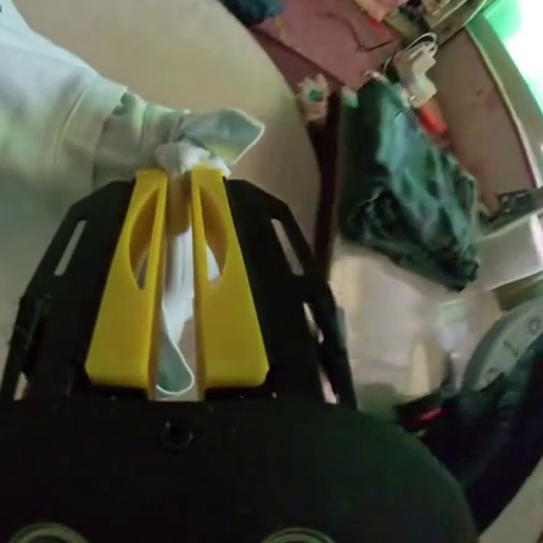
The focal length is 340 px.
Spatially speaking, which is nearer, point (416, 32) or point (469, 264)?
point (469, 264)

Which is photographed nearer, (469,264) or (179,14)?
(179,14)

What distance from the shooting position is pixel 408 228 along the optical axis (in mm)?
519

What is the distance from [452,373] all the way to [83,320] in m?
0.75

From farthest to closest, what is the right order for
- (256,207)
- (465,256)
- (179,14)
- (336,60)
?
(336,60)
(465,256)
(179,14)
(256,207)

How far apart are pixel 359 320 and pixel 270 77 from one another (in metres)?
0.45

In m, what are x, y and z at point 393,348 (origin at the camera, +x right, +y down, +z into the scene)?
(0.204, 0.132, 0.569)

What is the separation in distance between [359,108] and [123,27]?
43.4cm

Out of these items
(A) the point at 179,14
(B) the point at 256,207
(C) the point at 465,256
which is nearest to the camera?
(B) the point at 256,207

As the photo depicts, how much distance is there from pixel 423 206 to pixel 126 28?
55.8 centimetres

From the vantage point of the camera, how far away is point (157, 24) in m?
0.45

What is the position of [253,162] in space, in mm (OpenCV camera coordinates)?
(-23, -162, 500)

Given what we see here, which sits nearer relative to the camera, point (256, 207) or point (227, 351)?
point (227, 351)

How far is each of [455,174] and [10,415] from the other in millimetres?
783

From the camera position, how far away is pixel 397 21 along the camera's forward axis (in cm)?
125.2

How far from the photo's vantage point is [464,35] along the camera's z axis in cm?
117.8

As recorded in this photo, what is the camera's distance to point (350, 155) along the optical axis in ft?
1.77

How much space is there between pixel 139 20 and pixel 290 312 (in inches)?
23.18

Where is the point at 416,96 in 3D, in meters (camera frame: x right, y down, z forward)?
(0.501, -0.515, 0.983)

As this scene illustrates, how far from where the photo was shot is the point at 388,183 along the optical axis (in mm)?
467

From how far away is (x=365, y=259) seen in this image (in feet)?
1.77

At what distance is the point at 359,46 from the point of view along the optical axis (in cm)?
99.3

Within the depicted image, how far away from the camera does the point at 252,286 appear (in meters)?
0.08
